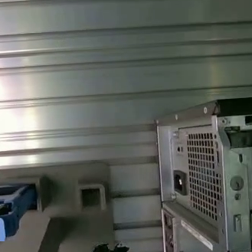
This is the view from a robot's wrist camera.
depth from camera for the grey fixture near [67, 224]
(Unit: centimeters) 35 cm
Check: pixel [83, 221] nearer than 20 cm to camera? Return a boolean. false
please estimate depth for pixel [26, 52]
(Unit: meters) 0.36 m
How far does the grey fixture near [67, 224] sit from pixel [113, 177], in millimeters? 78 mm
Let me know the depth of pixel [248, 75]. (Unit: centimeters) 40 cm
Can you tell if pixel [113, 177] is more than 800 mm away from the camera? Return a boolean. false
